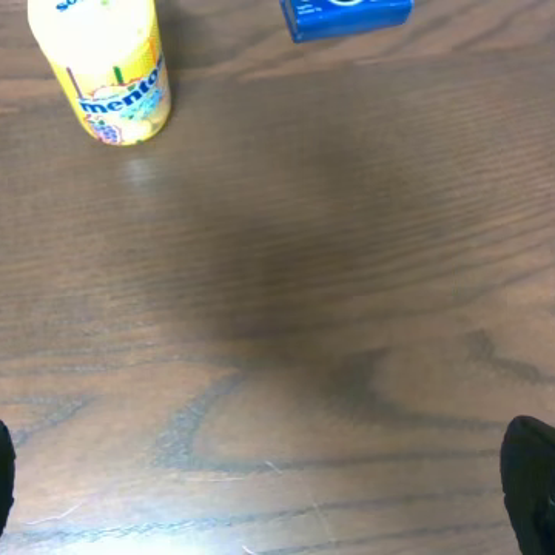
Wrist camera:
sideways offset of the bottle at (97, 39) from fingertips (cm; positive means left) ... 6.8
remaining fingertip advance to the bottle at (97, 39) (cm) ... 16.9
